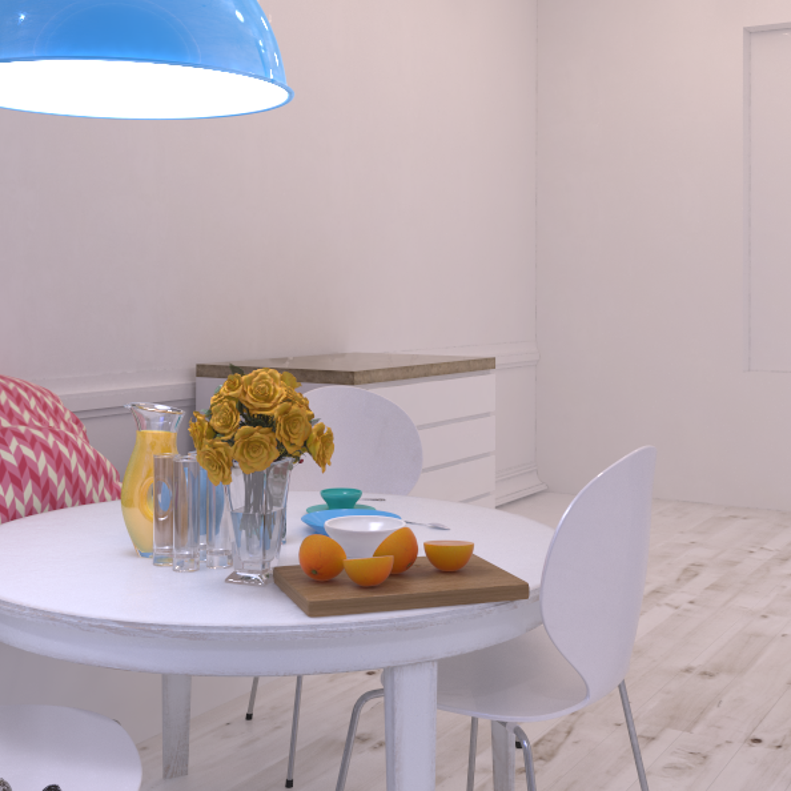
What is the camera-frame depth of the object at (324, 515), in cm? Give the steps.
Edges: (304, 522), (400, 517)
Real size across the view ≈ 18.8 cm
Size in the image = √((400 − 304)² + (522 − 517)²) = 96 px
Focal length ≈ 1180 px
Distance = focal length × real size / size in the image = 1180 × 18.8 / 96 = 231.1 cm
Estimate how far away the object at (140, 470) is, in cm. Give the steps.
Edges: (167, 405), (141, 557)
Real size across the view ≈ 27.1 cm
Size in the image = √((167 − 141)² + (557 − 405)²) = 154 px
Distance = focal length × real size / size in the image = 1180 × 27.1 / 154 = 207.6 cm
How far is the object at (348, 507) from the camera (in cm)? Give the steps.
Edges: (306, 510), (375, 509)
Real size across the view ≈ 14.5 cm
Size in the image = √((375 − 306)² + (510 − 509)²) = 69 px
Distance = focal length × real size / size in the image = 1180 × 14.5 / 69 = 248.0 cm
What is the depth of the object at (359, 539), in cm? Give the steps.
Edges: (325, 529), (404, 525)
Real size across the view ≈ 14.2 cm
Size in the image = √((404 − 325)² + (529 − 525)²) = 79 px
Distance = focal length × real size / size in the image = 1180 × 14.2 / 79 = 212.1 cm
